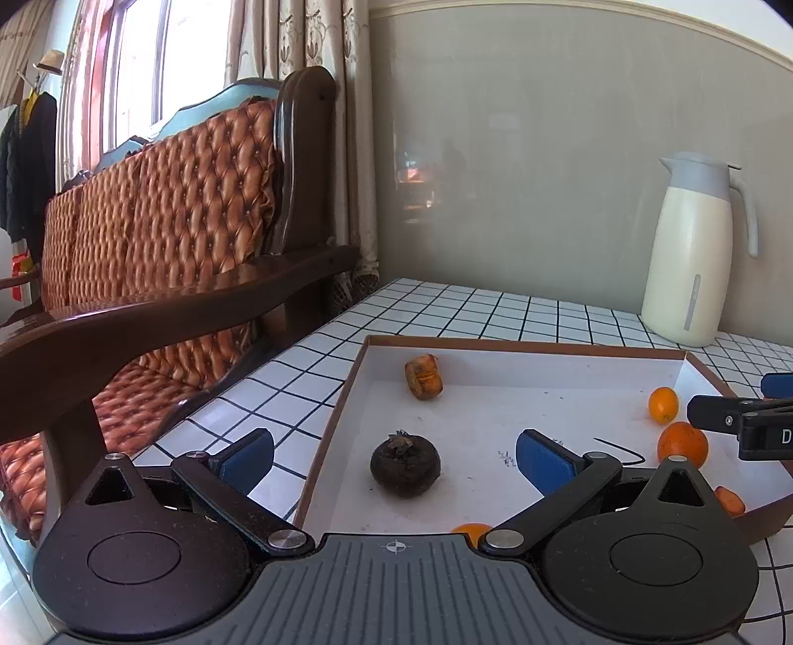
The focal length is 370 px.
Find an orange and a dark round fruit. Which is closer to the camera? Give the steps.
Orange: pixel (662, 404), depth ≈ 25.6 cm
Dark round fruit: pixel (406, 464), depth ≈ 21.0 cm
Comparison: 21.0 < 25.6
Answer: dark round fruit
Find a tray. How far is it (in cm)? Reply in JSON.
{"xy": [582, 395], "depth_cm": 31.0}
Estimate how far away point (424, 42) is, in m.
0.511
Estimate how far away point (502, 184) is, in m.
0.573
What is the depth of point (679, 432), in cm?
20.3
